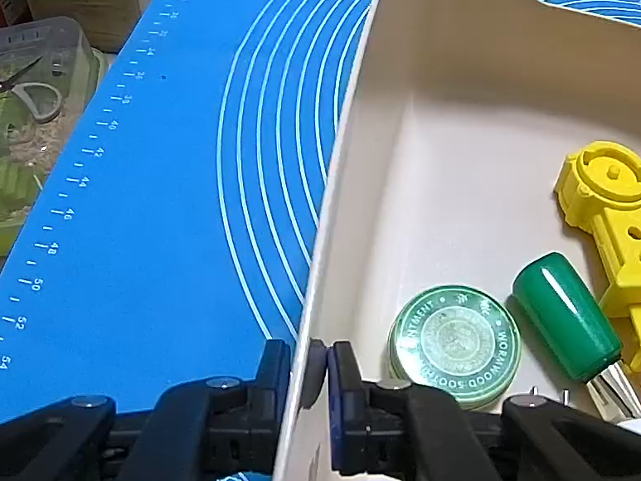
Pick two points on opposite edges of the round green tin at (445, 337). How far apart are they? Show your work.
Physical size ~ 4.8 cm
Edges: (396, 316), (517, 368)
Apparent size = sqrt((517 - 396)**2 + (368 - 316)**2) = 132 px
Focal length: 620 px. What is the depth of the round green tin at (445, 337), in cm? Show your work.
Depth = focal length * physical size / apparent size = 620 * 4.8 / 132 = 22.5 cm
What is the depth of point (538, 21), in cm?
28.8
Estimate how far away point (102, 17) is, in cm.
97.5
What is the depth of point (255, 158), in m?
0.30
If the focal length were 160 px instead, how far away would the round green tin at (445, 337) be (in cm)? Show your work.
Depth = focal length * physical size / apparent size = 160 * 4.8 / 132 = 5.8 cm
